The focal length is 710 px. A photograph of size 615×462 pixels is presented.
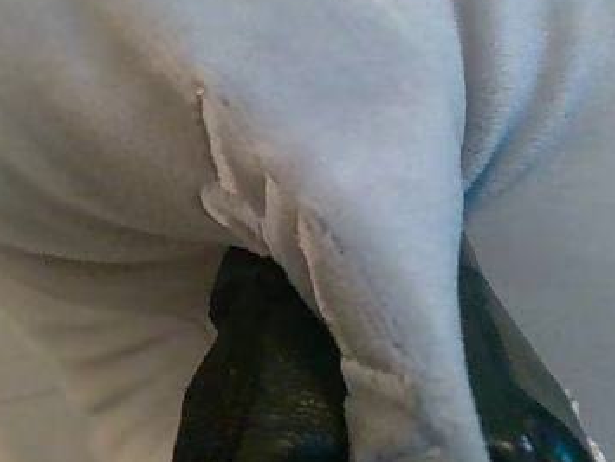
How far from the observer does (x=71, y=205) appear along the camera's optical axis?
0.305 feet

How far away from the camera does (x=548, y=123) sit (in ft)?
0.35

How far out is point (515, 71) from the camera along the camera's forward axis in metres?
0.10

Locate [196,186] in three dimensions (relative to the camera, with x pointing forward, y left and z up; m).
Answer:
(0.073, 0.011, 0.005)

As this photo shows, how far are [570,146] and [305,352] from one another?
0.218 feet

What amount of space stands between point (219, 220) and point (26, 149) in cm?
3.2

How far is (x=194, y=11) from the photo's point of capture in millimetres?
71

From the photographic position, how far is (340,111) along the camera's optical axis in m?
0.07

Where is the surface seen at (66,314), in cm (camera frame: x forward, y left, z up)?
(12.5, 4.2, -1.5)

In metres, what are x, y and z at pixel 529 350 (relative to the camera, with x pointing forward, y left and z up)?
(0.067, -0.021, -0.011)

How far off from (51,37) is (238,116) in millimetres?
30

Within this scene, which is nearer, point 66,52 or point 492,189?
point 66,52

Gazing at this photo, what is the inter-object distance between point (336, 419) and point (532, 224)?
0.194 ft

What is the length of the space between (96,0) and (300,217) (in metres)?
0.04

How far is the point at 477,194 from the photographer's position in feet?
0.34

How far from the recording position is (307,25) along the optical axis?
0.07 metres

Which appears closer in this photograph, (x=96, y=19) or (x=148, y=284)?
(x=96, y=19)

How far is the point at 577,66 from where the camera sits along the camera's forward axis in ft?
0.35

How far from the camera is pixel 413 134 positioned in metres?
0.07

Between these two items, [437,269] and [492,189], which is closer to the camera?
[437,269]
